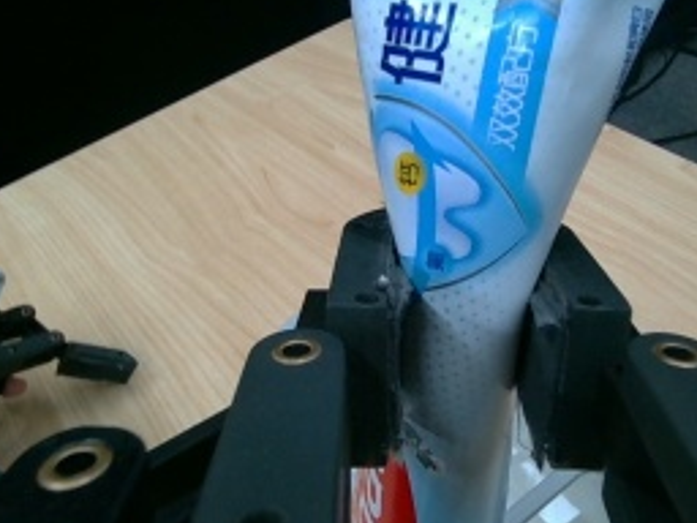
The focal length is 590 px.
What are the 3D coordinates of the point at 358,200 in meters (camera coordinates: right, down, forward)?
(0.008, -0.047, 0.452)

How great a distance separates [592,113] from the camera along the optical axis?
0.067m

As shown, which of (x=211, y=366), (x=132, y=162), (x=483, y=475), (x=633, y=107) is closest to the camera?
(x=483, y=475)

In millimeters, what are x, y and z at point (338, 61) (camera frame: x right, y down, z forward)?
(-9, -201, 590)

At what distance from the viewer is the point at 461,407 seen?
0.089 metres

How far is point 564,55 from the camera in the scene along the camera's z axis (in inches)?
2.44

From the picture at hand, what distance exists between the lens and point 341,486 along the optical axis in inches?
2.14

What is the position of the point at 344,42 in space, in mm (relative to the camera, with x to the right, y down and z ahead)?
(-4, -230, 616)

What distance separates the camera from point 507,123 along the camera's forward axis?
0.220 ft

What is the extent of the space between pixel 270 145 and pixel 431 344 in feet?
1.477

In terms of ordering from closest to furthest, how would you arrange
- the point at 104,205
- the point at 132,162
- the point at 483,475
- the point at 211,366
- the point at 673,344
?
the point at 673,344
the point at 483,475
the point at 211,366
the point at 104,205
the point at 132,162

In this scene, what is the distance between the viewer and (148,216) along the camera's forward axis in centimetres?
47.5

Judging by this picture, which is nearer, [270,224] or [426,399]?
[426,399]

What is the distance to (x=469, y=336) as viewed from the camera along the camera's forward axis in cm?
8.3

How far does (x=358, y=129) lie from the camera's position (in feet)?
1.674

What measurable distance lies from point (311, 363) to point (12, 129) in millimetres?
860

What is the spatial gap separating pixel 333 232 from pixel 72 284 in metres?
0.188

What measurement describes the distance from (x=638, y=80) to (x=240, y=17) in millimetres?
1165

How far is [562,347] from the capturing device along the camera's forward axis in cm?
7.3

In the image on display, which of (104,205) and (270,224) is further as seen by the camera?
(104,205)

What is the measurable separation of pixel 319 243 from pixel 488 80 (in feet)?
1.196

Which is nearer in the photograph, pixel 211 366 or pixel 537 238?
pixel 537 238
